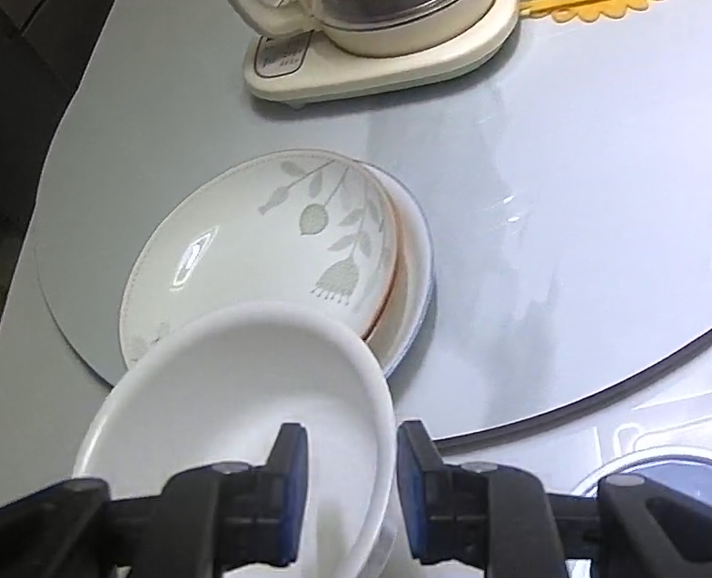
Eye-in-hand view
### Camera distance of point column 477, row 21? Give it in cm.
47.2 cm.

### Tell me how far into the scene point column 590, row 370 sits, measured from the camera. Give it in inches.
13.4 in.

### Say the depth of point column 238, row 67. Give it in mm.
630 mm.

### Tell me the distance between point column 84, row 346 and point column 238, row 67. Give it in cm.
30.8 cm.

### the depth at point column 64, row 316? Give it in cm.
53.0 cm.

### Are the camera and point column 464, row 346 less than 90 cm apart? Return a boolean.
True

